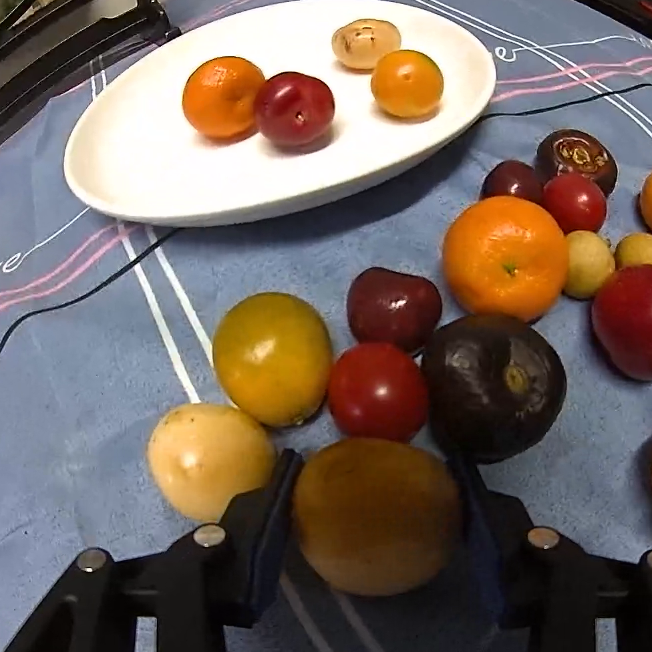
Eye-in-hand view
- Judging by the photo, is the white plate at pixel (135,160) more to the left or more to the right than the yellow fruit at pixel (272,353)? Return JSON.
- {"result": "left"}
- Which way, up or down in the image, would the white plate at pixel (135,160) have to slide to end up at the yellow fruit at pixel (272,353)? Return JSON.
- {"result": "down"}
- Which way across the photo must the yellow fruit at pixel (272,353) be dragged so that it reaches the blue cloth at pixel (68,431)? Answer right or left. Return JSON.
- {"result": "left"}
